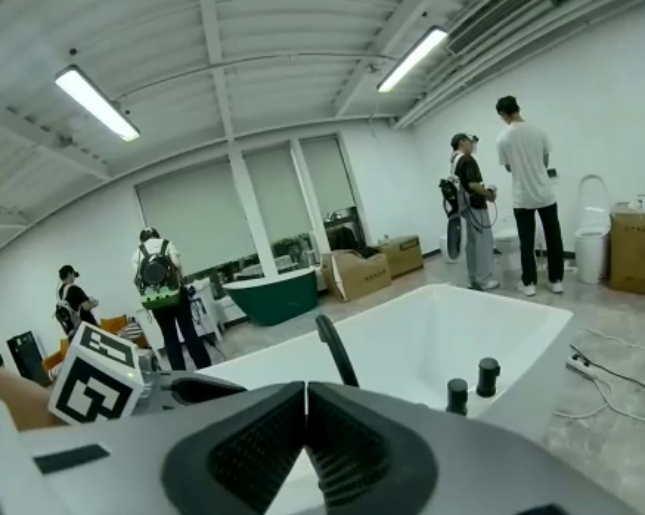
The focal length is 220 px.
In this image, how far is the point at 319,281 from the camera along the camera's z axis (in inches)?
129.85

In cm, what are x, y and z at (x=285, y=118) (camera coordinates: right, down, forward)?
(-50.8, -199.6, 291.3)

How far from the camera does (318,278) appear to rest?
10.758 feet

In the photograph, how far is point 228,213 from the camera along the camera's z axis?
3085 millimetres

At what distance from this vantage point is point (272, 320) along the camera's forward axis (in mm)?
2667

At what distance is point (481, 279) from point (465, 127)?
2.338m

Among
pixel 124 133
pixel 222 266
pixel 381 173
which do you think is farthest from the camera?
pixel 381 173

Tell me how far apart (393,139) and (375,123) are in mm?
420

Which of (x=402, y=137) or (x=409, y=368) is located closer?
(x=409, y=368)

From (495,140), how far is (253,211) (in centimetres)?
350.8

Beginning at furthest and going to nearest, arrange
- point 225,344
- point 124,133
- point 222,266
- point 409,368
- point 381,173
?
point 381,173
point 222,266
point 225,344
point 124,133
point 409,368

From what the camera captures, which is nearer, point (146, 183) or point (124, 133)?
point (124, 133)

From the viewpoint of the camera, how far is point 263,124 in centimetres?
282.8

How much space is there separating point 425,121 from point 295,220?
2848mm

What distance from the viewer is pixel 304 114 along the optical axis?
2994 millimetres

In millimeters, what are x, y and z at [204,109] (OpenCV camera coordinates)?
(-1380, -1787, 2215)

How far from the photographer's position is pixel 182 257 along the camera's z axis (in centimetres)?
292.3

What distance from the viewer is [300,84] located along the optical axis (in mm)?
2396

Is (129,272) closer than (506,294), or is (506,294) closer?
(506,294)

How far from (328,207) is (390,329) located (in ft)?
9.073

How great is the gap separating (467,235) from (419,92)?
8.722 ft

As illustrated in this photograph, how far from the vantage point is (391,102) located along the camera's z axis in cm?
331.1

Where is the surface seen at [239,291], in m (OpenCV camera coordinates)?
(-0.987, 0.403, 2.542)
